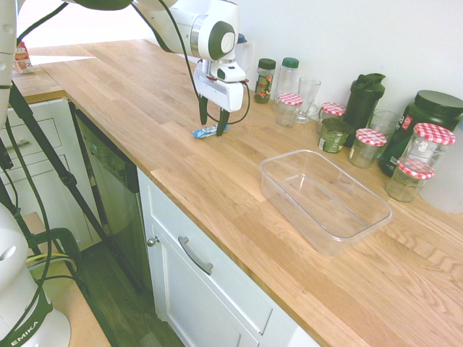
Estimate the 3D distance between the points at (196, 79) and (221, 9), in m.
0.23
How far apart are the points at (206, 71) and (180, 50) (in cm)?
10.3
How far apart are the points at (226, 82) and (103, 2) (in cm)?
45.4
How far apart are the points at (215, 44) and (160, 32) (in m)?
0.13
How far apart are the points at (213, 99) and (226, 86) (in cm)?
8.3
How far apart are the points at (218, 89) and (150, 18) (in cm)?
25.4
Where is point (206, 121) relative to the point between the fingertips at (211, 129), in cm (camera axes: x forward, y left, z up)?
2.3, 1.8, 2.9
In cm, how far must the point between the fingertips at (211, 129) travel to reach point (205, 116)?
4.6
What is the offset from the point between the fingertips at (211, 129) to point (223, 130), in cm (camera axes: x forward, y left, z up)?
-3.8, -3.7, -1.0
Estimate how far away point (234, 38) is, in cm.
68.0
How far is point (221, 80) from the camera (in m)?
0.73
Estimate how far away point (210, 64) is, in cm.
73.7
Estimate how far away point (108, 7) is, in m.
0.30
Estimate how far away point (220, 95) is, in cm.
77.6
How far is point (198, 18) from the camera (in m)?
0.62
